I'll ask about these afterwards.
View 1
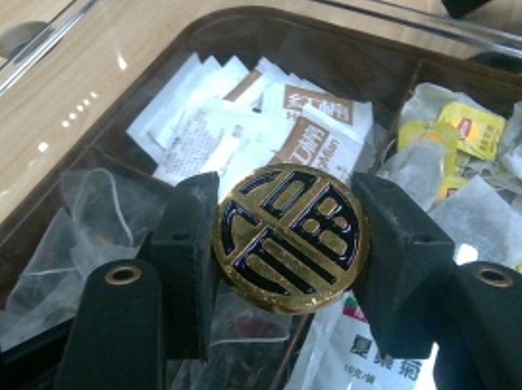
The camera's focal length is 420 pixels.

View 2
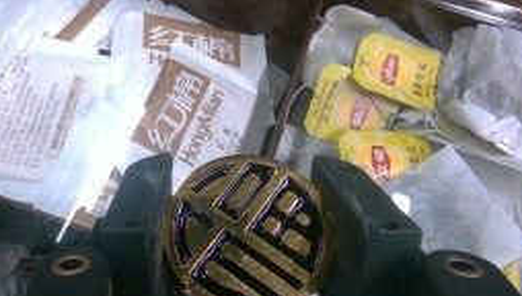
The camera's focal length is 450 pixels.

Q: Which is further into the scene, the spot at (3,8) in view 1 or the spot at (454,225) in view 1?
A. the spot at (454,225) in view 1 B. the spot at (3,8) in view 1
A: B
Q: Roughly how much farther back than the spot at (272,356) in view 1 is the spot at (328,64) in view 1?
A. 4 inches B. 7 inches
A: A
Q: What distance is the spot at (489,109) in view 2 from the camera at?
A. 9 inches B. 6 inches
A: B
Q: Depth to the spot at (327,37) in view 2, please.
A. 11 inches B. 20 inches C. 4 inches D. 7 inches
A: D
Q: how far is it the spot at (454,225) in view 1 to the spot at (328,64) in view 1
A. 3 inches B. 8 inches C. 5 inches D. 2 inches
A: C
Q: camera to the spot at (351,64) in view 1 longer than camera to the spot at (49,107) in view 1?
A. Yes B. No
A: B
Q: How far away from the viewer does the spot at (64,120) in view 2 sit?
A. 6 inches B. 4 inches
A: A
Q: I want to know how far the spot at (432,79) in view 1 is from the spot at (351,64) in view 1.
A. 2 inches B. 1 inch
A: A
